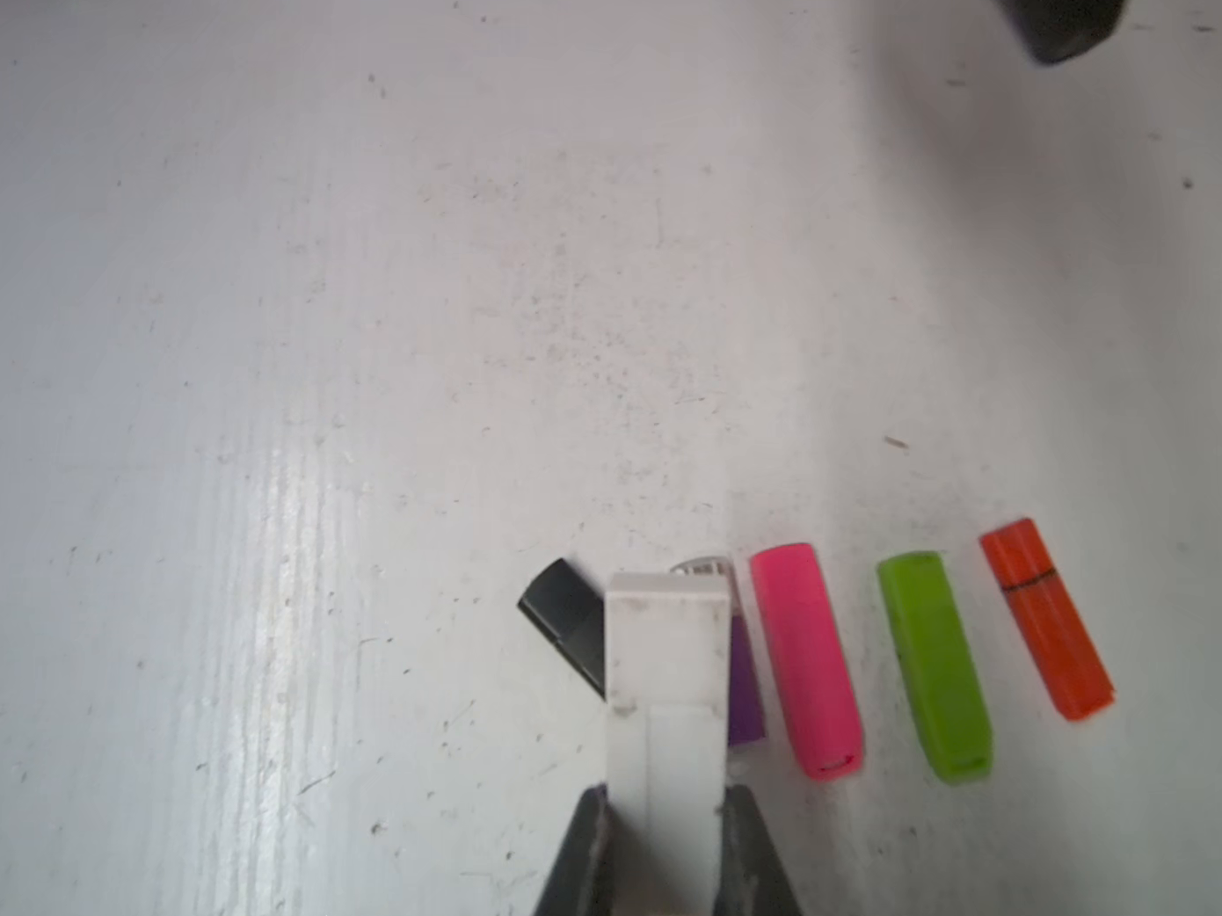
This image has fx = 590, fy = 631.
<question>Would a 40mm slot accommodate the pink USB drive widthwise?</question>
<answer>Yes</answer>
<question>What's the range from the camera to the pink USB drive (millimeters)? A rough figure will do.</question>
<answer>162</answer>
